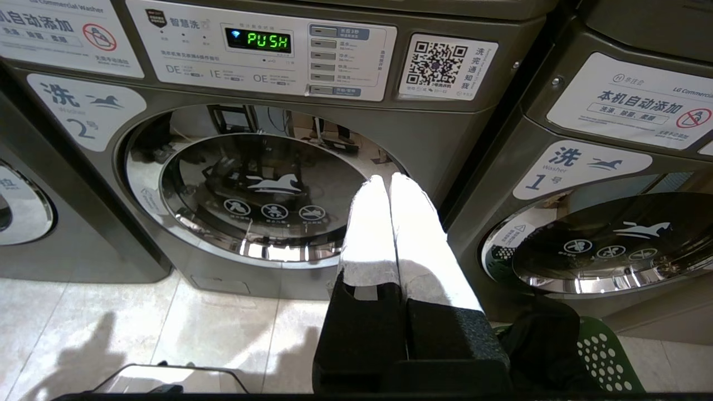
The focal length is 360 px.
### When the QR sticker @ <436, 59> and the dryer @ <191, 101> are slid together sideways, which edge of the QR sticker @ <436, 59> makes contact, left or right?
left

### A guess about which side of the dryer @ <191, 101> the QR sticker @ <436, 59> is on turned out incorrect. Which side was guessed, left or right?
left

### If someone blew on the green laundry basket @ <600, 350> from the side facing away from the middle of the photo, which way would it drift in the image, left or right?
left

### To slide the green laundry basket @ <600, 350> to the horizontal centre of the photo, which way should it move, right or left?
left

